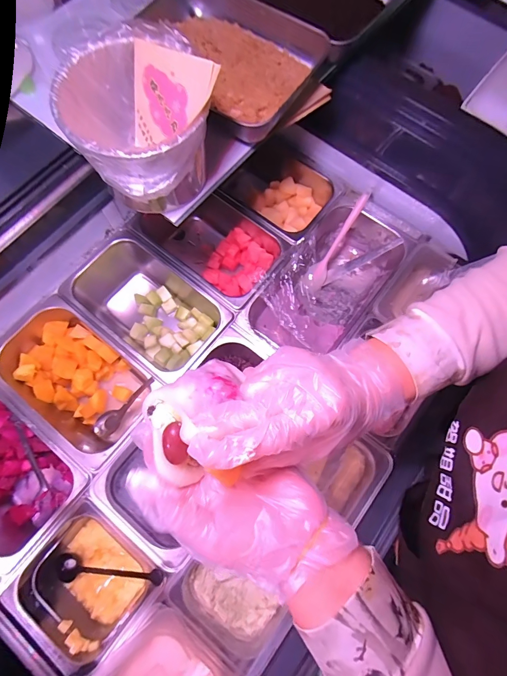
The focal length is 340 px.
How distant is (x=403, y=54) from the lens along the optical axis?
69.3 cm

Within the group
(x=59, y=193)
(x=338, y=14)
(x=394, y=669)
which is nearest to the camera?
(x=394, y=669)

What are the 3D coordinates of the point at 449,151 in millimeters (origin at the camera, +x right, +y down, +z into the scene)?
(292, -279, 513)

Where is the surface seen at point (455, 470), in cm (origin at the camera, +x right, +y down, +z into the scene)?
(16.8, 11.0, 28.6)

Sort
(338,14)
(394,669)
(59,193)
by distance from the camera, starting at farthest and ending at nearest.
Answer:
(338,14) → (59,193) → (394,669)

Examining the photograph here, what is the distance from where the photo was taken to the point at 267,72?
1.553 ft

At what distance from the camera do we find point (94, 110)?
383 mm

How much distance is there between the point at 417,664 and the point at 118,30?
1.916 feet

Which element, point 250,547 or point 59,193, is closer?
point 250,547

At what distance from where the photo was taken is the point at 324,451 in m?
0.252

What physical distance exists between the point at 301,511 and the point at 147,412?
0.439 ft

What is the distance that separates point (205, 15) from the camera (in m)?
0.491

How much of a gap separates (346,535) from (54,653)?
18.07 inches

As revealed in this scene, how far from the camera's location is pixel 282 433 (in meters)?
0.219

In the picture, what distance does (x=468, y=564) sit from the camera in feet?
0.793

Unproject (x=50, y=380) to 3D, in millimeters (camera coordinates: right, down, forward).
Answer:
(-344, 72, 581)

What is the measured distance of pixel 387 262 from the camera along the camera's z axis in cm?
66.6

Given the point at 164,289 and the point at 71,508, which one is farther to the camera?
the point at 164,289

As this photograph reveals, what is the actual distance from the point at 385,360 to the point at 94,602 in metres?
0.569

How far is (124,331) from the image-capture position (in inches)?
25.50

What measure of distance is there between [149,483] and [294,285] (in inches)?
18.21

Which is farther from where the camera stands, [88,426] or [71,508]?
[88,426]

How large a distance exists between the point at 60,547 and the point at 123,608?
0.439 feet
